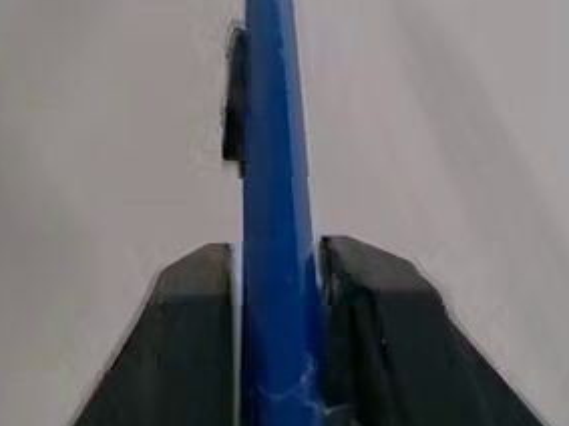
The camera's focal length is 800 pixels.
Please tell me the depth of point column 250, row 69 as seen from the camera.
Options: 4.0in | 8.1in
4.0in
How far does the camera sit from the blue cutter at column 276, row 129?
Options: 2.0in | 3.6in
3.6in
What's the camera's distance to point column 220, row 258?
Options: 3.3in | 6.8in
3.3in
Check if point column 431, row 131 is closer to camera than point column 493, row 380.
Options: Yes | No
No
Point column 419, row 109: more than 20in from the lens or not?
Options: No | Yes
No
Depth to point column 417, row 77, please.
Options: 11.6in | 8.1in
8.1in
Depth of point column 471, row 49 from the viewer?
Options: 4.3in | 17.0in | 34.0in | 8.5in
8.5in
